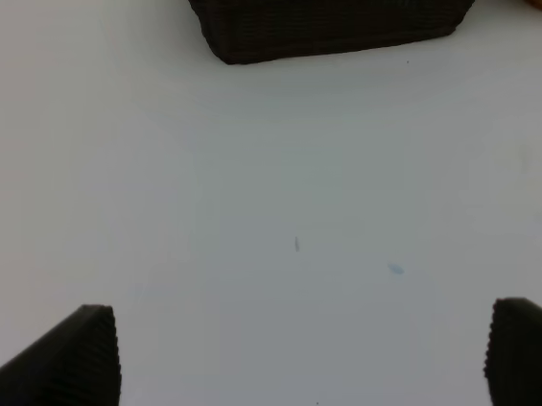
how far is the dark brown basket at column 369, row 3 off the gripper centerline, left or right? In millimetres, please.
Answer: 68 mm right
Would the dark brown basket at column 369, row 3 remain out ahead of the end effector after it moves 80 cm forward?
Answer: No
